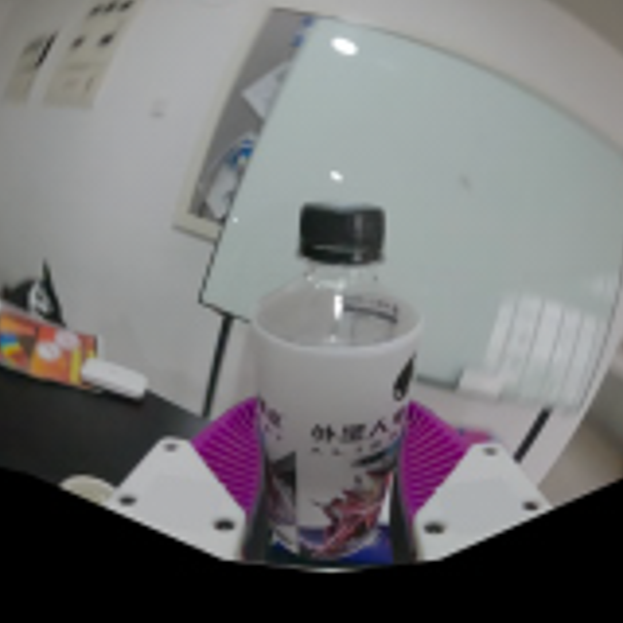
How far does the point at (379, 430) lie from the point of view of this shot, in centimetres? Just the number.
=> 10.8
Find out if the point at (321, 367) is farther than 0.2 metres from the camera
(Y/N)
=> N
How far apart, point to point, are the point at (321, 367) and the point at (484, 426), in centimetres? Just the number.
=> 151.3
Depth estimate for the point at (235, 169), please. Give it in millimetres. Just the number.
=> 1167
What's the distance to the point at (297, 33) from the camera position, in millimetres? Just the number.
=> 1007
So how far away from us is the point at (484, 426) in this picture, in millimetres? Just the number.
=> 1306
